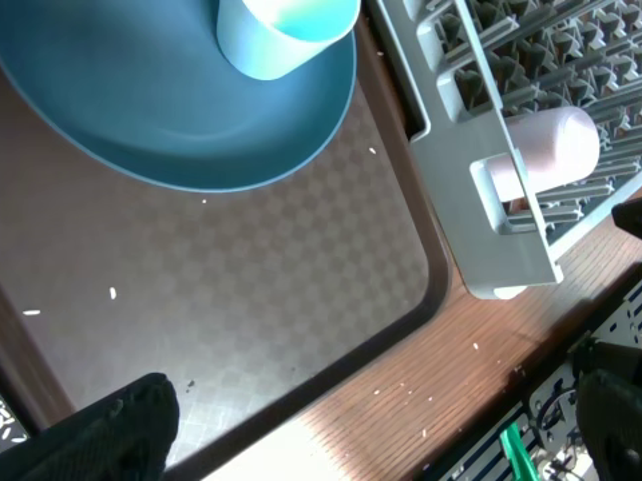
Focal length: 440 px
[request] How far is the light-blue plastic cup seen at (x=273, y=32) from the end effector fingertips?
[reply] 20 centimeters
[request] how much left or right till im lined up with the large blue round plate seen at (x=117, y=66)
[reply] left 16 centimeters
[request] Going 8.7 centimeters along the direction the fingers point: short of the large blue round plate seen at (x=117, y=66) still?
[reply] yes
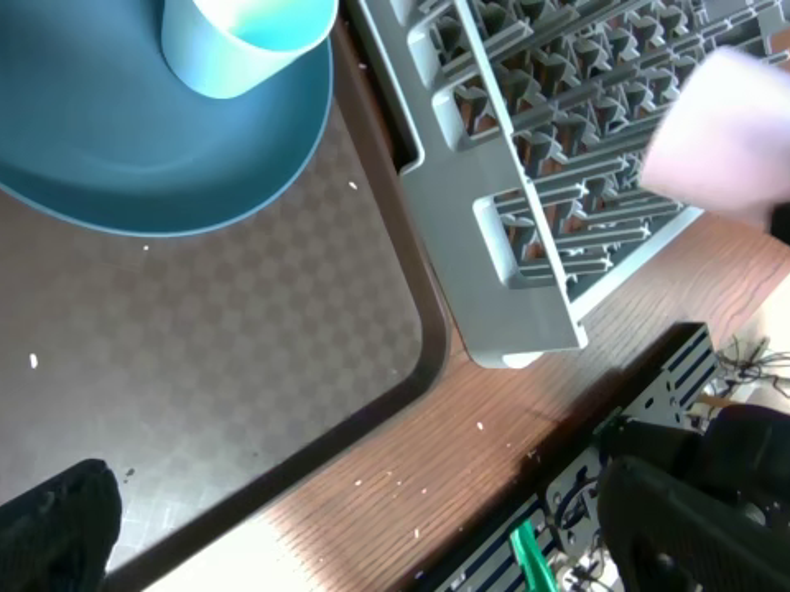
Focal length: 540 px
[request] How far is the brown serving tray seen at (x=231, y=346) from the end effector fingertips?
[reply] 23 centimeters
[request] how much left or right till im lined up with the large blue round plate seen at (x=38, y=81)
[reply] left 16 centimeters
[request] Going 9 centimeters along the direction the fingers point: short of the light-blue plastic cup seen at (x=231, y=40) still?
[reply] yes
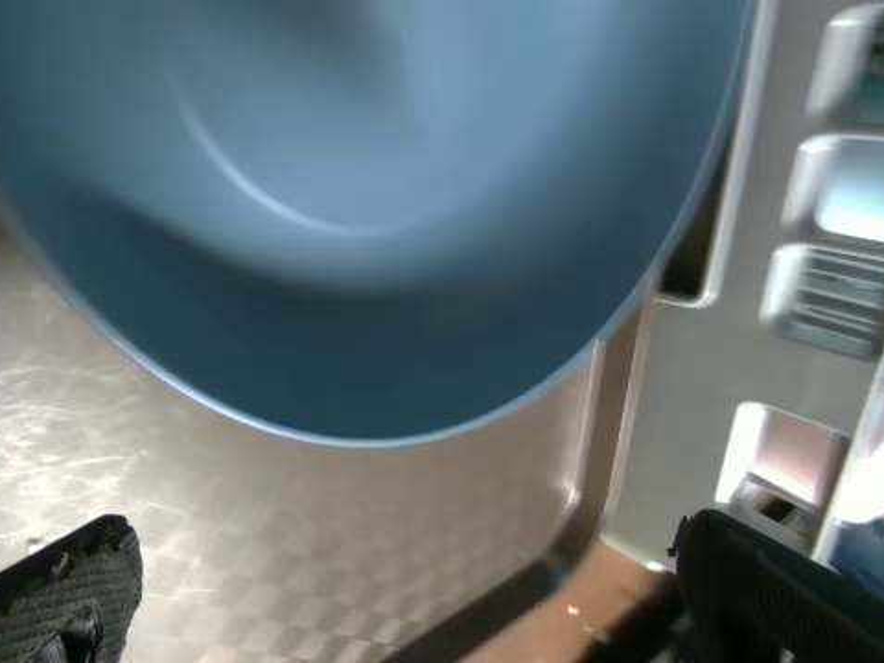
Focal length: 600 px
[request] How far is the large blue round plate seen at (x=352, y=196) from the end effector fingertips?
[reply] 10 centimeters
